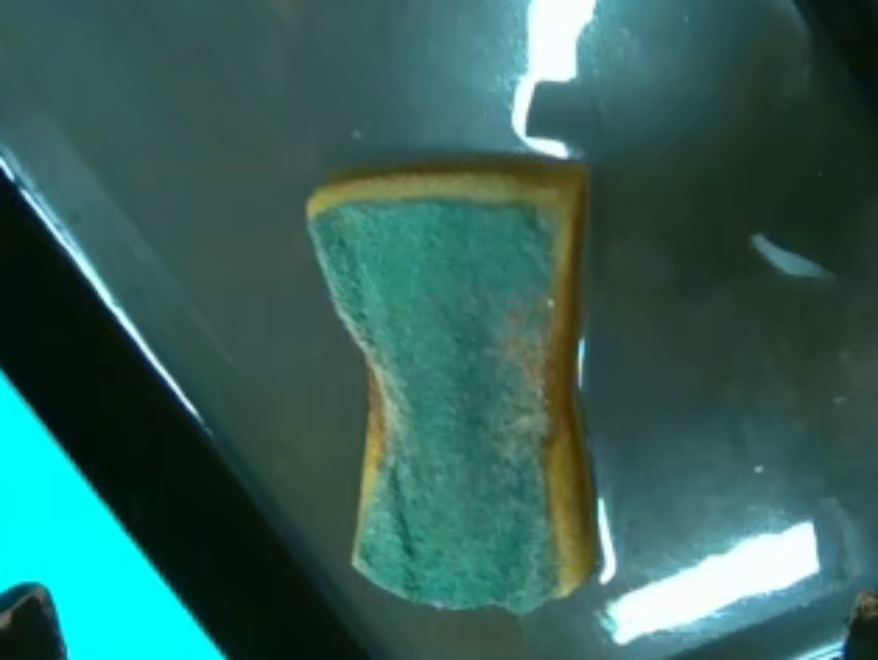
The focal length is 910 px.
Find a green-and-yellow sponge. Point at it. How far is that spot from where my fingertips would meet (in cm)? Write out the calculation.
Where the fingertips would meet: pixel (445, 637), depth ≈ 9.5 cm
Green-and-yellow sponge: pixel (462, 376), depth ≈ 18.9 cm
Ahead = object depth − fingertip depth = 18.9 − 9.5 = 9.4 cm
Right of the fingertips ≈ 0.3 cm
Down from the fingertips ≈ -2.0 cm
Distance = √(ahead² + right² + down²) = √(9.4² + 0.3² + (-2.0)²) = 9.6 cm
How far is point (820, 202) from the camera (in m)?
0.182
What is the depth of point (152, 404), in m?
0.231
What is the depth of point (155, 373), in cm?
23.4
